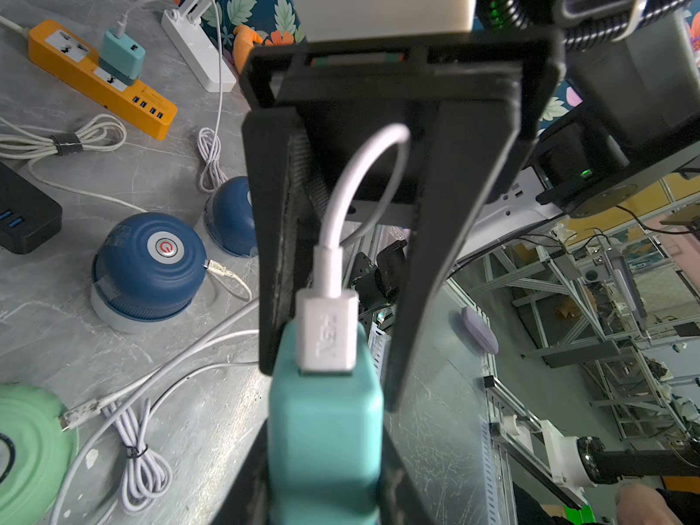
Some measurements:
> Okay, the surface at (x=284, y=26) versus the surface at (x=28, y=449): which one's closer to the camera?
The surface at (x=28, y=449)
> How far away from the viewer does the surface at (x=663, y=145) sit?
27.2 cm
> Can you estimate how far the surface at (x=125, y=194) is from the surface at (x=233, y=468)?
33.1 cm
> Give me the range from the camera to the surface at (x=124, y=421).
26.1 cm
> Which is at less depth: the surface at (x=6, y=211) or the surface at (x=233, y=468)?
The surface at (x=6, y=211)
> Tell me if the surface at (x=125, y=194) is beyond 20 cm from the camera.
Yes
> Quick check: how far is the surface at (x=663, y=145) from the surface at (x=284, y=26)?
65.4 cm
